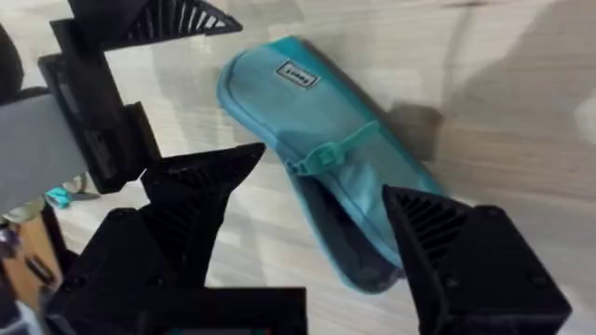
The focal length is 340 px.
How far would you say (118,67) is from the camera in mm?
468

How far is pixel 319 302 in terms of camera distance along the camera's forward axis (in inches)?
16.28

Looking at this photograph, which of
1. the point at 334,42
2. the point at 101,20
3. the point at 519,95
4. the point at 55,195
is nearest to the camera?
the point at 101,20

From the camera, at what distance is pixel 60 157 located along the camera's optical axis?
0.222 m

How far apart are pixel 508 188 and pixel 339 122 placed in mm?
141

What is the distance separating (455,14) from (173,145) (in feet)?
1.203

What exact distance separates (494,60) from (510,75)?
0.016 m

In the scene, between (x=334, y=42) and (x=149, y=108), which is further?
(x=149, y=108)

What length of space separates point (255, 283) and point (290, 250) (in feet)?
0.312

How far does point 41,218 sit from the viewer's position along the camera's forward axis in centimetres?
121.0

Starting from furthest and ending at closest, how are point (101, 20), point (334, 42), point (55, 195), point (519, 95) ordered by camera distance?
1. point (55, 195)
2. point (334, 42)
3. point (519, 95)
4. point (101, 20)

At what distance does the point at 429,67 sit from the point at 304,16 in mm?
120

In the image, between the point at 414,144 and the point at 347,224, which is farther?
the point at 414,144

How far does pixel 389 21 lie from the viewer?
270 mm

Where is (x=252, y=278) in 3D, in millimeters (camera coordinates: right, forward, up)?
(-67, 466, -159)

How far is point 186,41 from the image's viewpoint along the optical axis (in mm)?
388

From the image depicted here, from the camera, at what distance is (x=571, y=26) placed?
0.215 metres

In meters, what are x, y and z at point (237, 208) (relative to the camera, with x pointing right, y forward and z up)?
(-0.083, 0.437, -0.060)

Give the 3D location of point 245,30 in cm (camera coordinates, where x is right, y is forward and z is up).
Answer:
(-5.7, 34.2, 13.3)

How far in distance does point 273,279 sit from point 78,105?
31.1 centimetres

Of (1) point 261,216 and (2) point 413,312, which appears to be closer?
(2) point 413,312

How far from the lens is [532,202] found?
25.8 cm

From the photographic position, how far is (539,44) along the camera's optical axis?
22.6cm
